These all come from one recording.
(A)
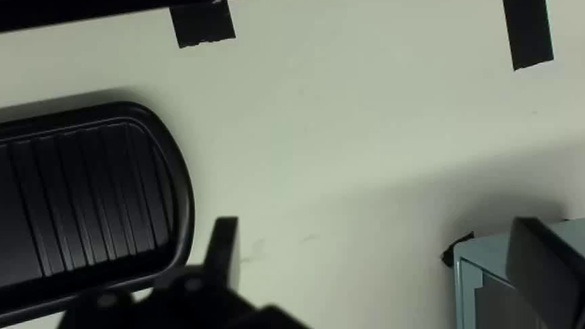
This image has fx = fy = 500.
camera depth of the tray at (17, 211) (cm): 39.4
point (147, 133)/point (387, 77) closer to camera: point (147, 133)
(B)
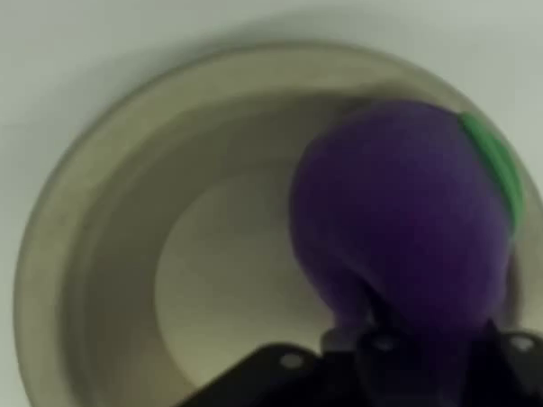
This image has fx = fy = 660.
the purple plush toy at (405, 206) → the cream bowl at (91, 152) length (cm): 10.2
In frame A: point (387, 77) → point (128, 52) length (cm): 23.5
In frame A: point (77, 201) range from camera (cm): 40.6
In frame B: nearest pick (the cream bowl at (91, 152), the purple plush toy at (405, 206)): purple plush toy
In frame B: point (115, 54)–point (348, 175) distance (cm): 9.5
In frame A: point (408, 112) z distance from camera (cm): 48.6
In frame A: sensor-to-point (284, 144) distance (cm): 45.4
